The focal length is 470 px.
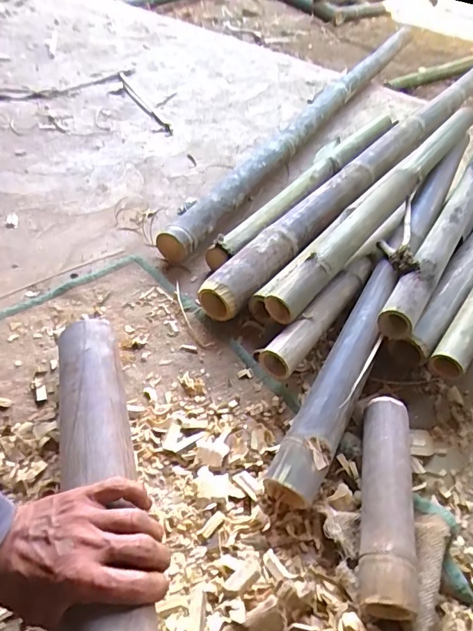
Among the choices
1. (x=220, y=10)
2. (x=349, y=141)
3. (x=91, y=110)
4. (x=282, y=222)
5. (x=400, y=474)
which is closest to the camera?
(x=400, y=474)

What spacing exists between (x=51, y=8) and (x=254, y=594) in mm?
1688

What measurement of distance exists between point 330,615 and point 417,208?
2.028ft

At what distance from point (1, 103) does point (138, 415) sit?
912 millimetres

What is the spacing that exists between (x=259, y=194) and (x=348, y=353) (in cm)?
45.3

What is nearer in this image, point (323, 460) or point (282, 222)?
point (323, 460)

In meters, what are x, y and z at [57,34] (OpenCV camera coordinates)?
(-0.522, -0.819, 1.354)

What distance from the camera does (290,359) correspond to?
58.2cm

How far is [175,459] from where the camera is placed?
0.547 meters

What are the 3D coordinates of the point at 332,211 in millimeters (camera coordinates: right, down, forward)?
(170, -183, 825)

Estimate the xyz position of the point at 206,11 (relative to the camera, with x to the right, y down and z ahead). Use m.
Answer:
(-0.135, -1.388, 2.118)

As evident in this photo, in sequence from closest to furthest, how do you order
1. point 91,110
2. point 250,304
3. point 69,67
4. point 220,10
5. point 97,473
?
point 97,473
point 250,304
point 91,110
point 69,67
point 220,10

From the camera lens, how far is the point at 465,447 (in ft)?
1.936

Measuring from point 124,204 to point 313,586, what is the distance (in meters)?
0.664

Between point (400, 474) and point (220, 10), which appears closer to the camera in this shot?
point (400, 474)

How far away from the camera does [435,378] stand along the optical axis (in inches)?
25.72

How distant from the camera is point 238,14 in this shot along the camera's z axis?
214.6 cm

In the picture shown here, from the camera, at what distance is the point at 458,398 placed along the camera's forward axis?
631 millimetres

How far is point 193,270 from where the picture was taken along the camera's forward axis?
0.766 metres

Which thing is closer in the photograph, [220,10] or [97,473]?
[97,473]

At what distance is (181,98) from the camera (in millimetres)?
1181

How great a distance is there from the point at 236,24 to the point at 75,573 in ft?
7.591

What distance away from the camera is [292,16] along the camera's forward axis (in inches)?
87.46
